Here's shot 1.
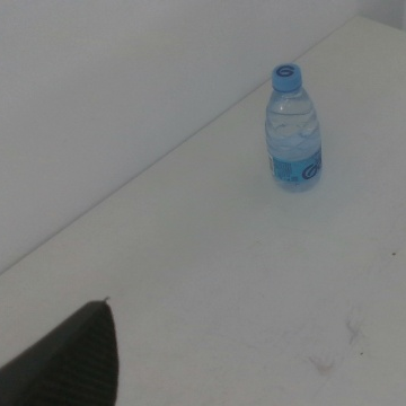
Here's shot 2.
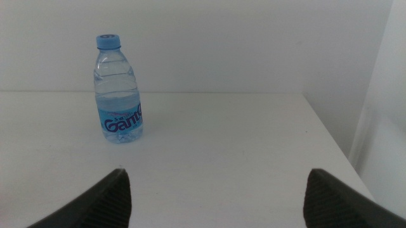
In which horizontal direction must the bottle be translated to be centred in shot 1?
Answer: Left.
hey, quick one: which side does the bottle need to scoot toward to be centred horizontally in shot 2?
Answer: Right.
